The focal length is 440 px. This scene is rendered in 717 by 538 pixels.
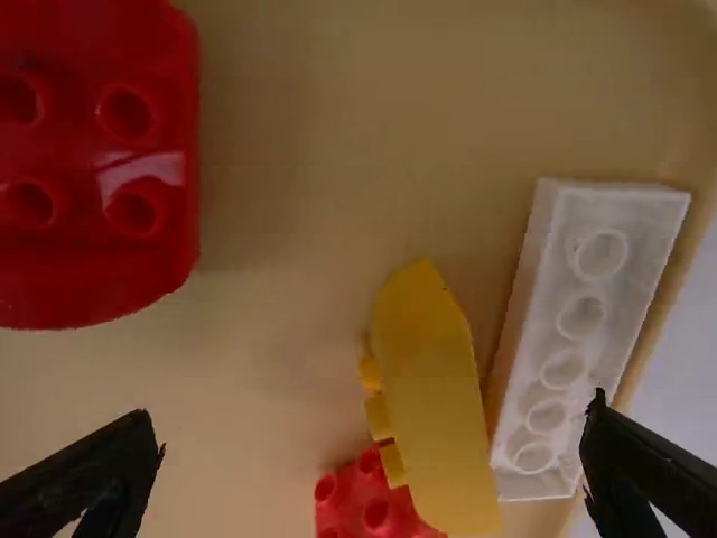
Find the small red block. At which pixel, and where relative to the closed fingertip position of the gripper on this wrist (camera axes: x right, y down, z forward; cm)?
[371,510], offset (0.0, 2.9, 2.2)

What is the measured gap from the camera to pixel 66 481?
67mm

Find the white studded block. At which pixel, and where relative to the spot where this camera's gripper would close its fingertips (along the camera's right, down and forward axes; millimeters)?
(583, 336), offset (54, -18, 16)

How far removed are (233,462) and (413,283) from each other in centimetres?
8.1

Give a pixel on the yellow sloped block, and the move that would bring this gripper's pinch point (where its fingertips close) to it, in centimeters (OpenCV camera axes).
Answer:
(433, 393), offset (1.3, -0.9, -0.3)

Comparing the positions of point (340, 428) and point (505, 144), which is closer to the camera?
point (505, 144)

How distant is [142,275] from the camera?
0.08 metres

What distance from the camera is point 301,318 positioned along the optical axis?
0.375ft

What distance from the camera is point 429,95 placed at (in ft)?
0.31

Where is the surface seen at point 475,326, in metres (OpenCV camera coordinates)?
(0.029, 0.015, 0.120)

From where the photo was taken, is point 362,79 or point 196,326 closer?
point 362,79

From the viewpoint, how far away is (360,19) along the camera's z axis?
0.286ft

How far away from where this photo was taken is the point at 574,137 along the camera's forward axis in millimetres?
101

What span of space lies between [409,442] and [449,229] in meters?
0.05

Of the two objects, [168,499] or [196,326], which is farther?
[168,499]

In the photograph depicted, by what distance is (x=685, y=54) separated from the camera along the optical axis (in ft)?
0.31

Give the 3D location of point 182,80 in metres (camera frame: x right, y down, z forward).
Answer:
(-0.032, -0.033, 0.074)

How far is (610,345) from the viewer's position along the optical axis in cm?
11.4

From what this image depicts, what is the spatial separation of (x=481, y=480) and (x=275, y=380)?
59mm

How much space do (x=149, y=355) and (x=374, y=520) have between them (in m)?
0.07
